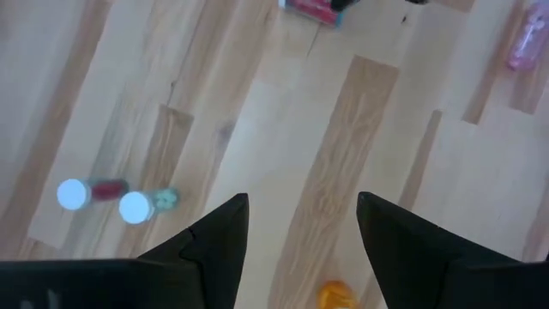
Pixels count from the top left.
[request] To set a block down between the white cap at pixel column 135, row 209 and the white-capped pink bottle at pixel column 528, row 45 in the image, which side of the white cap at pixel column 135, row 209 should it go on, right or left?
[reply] right
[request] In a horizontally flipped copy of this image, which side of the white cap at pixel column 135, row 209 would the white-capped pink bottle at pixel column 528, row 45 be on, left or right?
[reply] left
